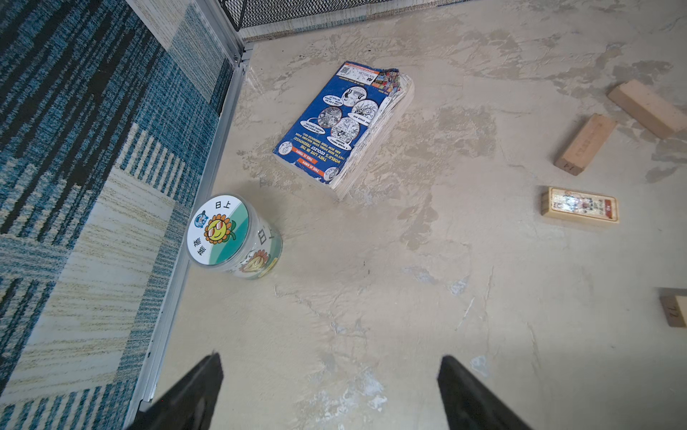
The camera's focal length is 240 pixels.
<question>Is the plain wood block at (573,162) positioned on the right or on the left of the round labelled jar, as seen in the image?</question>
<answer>Right</answer>
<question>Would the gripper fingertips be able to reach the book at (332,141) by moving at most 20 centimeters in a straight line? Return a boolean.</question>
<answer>False</answer>
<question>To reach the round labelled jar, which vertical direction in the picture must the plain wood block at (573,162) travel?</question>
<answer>Down</answer>
